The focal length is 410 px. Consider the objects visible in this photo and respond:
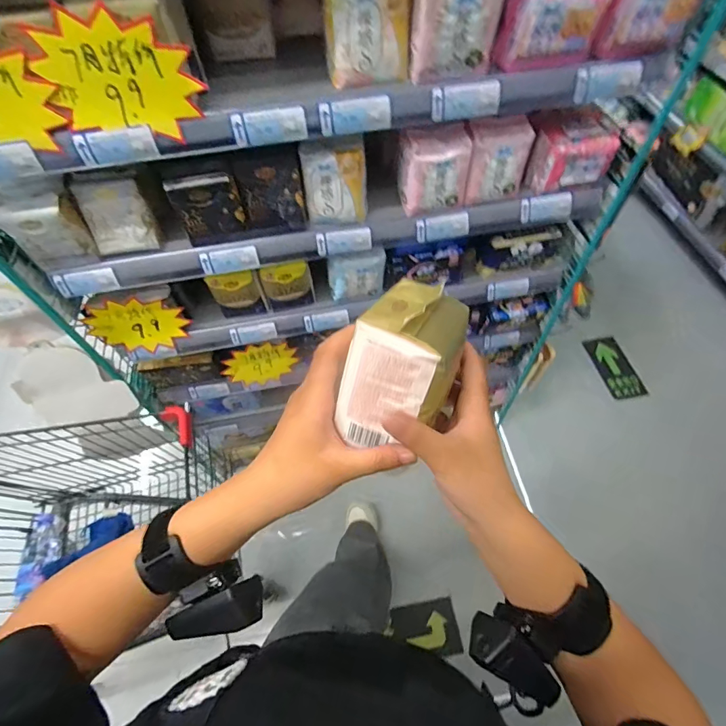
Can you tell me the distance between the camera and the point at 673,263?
2019 millimetres

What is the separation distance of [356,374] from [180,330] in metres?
0.667

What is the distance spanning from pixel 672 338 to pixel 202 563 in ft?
7.994

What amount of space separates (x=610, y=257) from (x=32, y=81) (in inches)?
103.28

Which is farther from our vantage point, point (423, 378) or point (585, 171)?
point (585, 171)

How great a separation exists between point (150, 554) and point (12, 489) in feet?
3.072

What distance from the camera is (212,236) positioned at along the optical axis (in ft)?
2.136

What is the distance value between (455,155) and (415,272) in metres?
0.236

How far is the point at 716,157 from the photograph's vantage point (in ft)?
5.879

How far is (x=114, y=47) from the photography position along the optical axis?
438 mm

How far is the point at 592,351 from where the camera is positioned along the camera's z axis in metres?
1.792

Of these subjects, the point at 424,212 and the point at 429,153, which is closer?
the point at 429,153

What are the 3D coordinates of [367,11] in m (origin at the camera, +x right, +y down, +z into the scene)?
(0.005, -0.403, 0.470)

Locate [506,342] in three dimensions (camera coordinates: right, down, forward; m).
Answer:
(0.387, -0.056, 1.106)

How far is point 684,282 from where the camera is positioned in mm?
1971

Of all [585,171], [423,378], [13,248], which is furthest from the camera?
[585,171]

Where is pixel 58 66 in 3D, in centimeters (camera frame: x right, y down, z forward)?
(-33.3, -32.4, 44.8)

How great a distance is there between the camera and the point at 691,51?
0.549m

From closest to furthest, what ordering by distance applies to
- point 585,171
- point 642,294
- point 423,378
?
point 423,378
point 585,171
point 642,294

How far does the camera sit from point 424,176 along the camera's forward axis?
635mm

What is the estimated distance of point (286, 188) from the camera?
24.75 inches

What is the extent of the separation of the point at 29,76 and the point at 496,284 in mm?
803

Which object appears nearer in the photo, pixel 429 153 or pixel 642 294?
pixel 429 153
